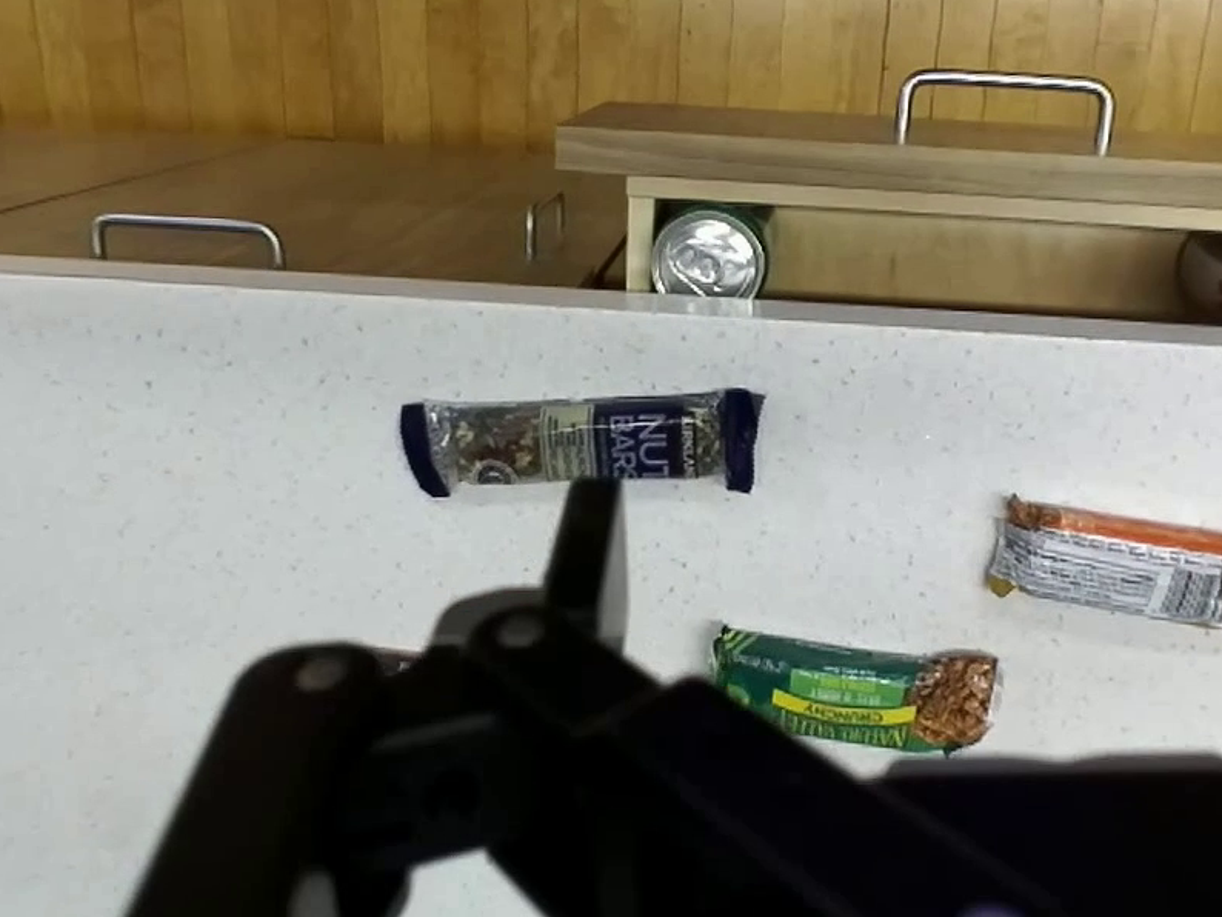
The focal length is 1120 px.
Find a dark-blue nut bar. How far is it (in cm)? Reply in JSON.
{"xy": [580, 443], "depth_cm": 49.2}
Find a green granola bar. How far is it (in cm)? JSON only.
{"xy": [859, 686], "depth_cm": 51.6}
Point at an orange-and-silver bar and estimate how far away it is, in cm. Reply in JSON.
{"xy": [1111, 565], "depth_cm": 48.7}
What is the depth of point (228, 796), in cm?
8.9
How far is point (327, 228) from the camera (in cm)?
77.0
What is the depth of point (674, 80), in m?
1.284
